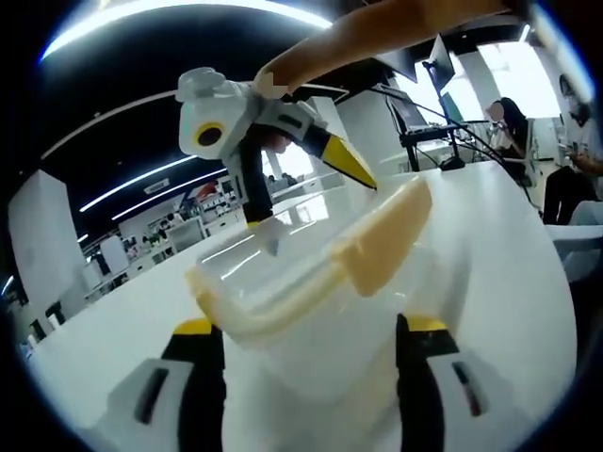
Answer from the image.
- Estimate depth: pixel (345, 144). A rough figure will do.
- 16cm
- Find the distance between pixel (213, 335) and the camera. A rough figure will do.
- 8cm
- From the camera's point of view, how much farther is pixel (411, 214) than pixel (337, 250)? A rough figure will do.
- 3cm
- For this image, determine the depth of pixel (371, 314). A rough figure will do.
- 14cm
